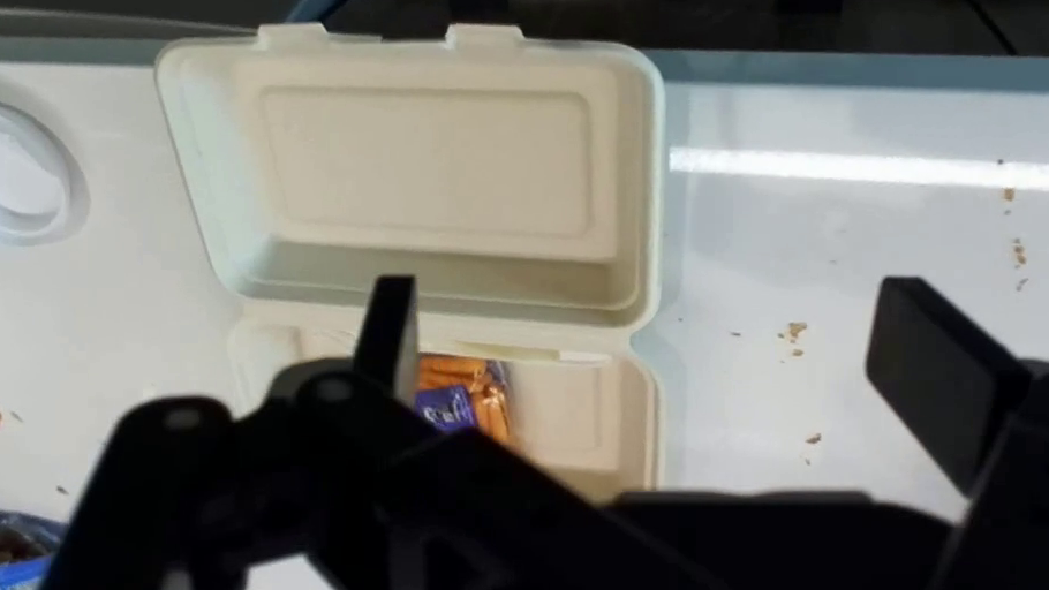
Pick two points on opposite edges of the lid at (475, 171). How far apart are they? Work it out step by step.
True span: about 22.9 cm
Edges: (179, 153), (660, 183)
Apparent span = sqrt((660 - 179)^2 + (183 - 153)^2) = 482 px
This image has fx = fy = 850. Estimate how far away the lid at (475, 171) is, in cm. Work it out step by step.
Depth = focal length * true span / apparent span = 850 * 22.9 / 482 = 40.4 cm
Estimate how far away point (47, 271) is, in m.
0.53
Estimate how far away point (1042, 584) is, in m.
0.07
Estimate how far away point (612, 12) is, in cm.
47.2
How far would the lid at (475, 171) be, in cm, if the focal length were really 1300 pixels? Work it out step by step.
Depth = focal length * true span / apparent span = 1300 * 22.9 / 482 = 61.8 cm
